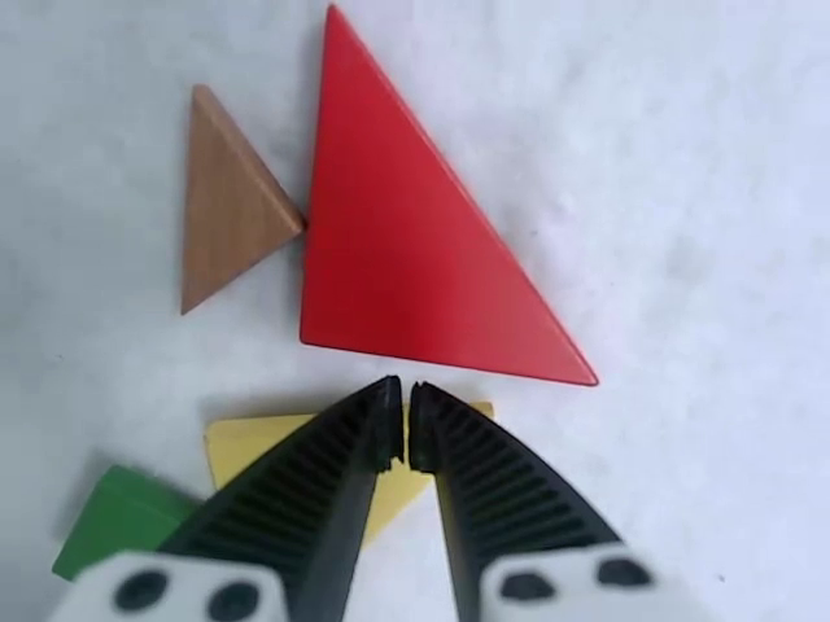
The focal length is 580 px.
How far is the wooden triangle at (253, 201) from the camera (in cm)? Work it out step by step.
Real size ≈ 2.1 cm
Opposite edges: (185, 199), (294, 203)
Size in the image = sqrt((294 - 185)^2 + (203 - 199)^2) = 109 px
Distance from the camera = focal length * real size / size in the image = 580 * 2.1 / 109 = 11.2 cm
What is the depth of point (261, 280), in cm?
12.9
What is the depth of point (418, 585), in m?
0.155
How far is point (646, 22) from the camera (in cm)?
10.9
